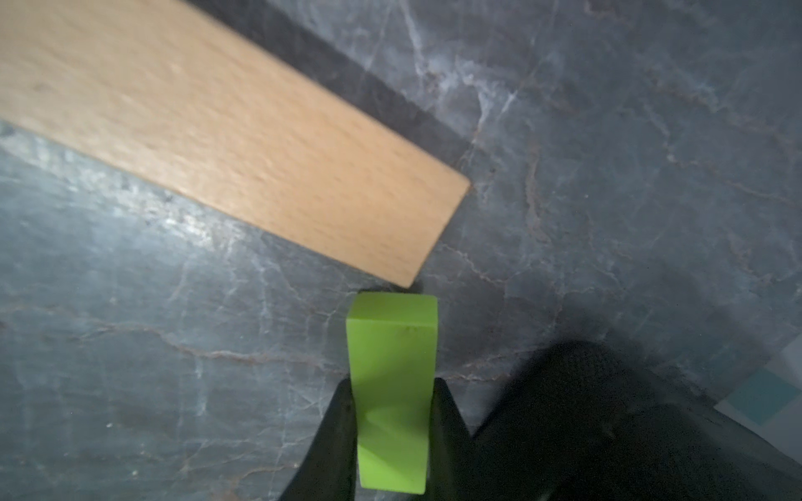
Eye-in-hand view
Query: to get to the green block at 391,322, which way does the gripper go and how far on each axis
Result: left 0.1 inches / up 1.4 inches / back 0.1 inches
